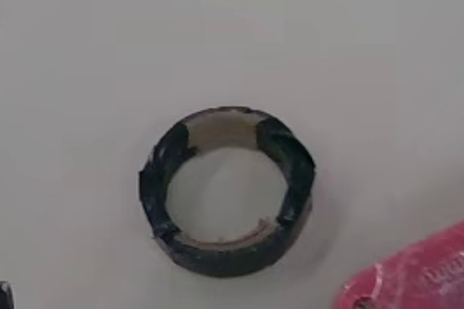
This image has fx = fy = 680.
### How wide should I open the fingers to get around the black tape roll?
The true width of the black tape roll is 0.045 metres.

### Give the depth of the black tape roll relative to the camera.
Looking through the camera, the black tape roll is about 0.181 metres away.

